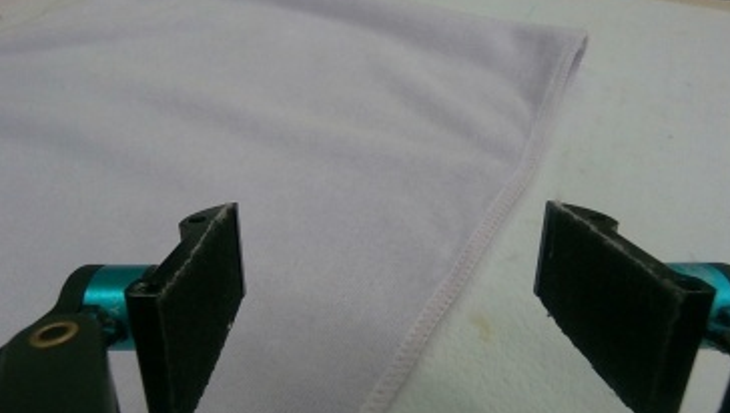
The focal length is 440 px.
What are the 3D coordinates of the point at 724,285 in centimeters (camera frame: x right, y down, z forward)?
(5.9, 1.3, 7.4)

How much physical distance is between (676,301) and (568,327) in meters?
0.027

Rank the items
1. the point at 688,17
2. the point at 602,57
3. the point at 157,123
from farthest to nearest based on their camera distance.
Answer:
the point at 688,17, the point at 602,57, the point at 157,123

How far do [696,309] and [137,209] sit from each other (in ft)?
0.627

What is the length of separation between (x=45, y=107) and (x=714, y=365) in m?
0.325

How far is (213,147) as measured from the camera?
214 mm

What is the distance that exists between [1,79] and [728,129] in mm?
413

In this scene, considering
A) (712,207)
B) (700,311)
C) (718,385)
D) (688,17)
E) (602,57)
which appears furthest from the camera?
(688,17)

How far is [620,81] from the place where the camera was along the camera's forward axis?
0.251 meters

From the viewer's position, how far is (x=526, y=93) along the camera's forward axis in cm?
24.3

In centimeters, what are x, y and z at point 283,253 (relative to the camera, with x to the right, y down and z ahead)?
(-3.2, 1.9, 16.9)

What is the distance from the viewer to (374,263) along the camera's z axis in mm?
165

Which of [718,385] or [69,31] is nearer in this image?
[718,385]

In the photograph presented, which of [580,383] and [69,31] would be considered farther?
[69,31]

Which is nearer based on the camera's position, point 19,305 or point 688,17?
point 19,305

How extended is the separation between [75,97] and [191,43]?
0.272 ft

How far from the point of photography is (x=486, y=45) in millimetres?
280

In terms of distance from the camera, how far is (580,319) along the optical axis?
8.8 cm

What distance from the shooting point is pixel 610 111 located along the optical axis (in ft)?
0.759

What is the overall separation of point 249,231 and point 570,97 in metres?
0.183

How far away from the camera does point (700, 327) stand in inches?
2.65

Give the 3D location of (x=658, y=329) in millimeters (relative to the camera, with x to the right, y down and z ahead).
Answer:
(46, 19, 70)

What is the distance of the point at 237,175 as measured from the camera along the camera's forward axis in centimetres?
20.0
